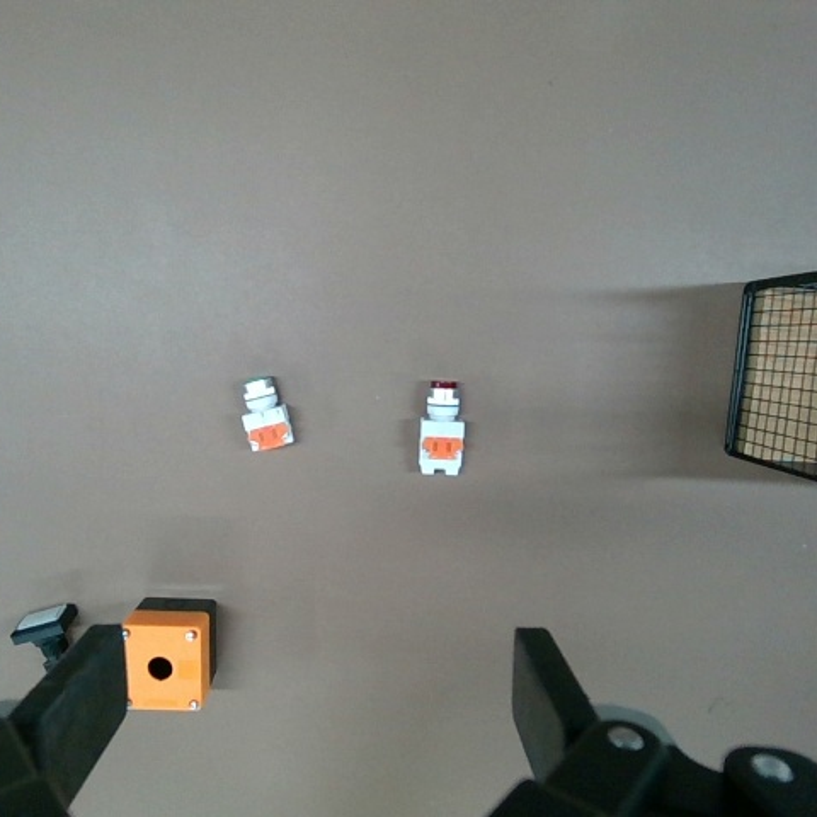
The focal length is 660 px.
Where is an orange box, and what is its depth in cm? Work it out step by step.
Pixel: (169, 634)
Edges: (169, 599), (169, 708)
Size in the image = 708 - 599 = 109 px
True size: about 9.5 cm
Distance from the camera = focal length * true size / size in the image = 660 * 9.5 / 109 = 57.5 cm
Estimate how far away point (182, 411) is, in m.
0.60
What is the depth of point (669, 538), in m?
0.62
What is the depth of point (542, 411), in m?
0.60
